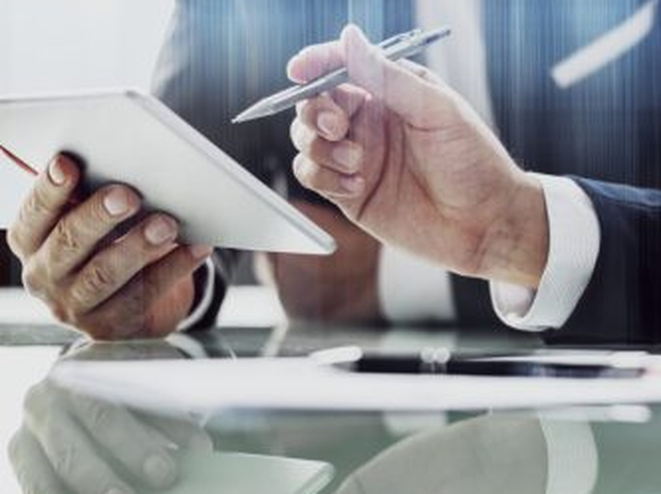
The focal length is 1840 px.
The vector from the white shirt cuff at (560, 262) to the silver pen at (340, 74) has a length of 16.4 cm.
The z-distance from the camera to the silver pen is 104.5 cm.
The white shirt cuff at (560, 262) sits 104.1 cm from the camera.
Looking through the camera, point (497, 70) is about 108.8 cm away.
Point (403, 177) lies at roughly 105.7 cm from the camera.
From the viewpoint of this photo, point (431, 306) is 109.8 cm away.
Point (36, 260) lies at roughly 106.6 cm from the camera.
